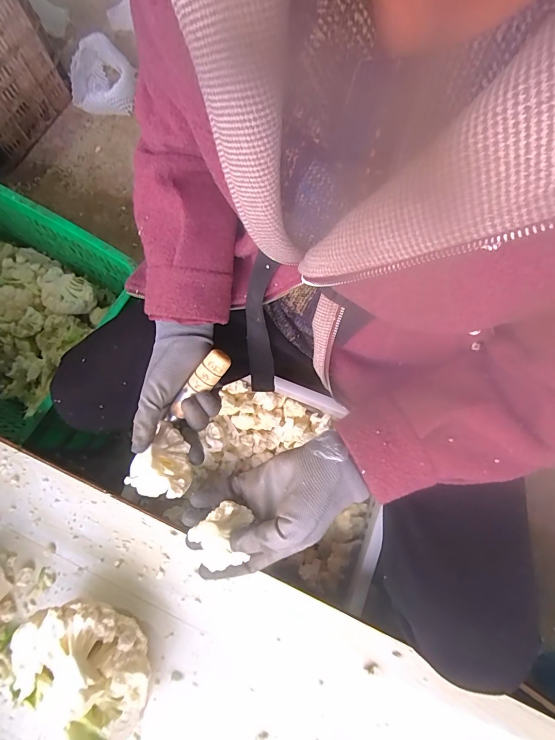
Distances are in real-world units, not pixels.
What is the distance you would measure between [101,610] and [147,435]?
181mm

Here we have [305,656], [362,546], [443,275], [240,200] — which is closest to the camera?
[443,275]

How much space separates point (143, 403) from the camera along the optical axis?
38.4 cm

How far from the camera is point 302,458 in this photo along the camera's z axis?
1.048 ft

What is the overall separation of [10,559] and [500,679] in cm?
50.9

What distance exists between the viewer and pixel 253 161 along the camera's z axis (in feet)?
0.658

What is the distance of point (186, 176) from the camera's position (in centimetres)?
35.3

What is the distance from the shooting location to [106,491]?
1.498 feet

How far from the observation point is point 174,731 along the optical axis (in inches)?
15.38

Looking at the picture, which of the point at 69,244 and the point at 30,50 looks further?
the point at 30,50

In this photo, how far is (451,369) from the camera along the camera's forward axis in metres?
0.331

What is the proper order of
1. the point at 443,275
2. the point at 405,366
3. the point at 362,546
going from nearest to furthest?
the point at 443,275 → the point at 405,366 → the point at 362,546

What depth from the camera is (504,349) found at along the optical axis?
301 mm

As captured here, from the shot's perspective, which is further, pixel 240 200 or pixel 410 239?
pixel 240 200

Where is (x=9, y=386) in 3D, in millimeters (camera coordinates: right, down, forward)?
(-593, 36, 831)

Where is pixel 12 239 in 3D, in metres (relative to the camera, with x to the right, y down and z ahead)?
(-0.638, -0.314, 0.903)

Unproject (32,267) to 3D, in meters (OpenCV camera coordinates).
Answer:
(-0.547, -0.229, 0.838)

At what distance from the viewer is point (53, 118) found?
1.032 metres

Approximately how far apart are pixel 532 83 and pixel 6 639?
615 millimetres

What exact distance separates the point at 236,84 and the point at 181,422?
12.78 inches

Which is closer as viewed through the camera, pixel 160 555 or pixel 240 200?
pixel 240 200

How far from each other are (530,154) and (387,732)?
518 mm
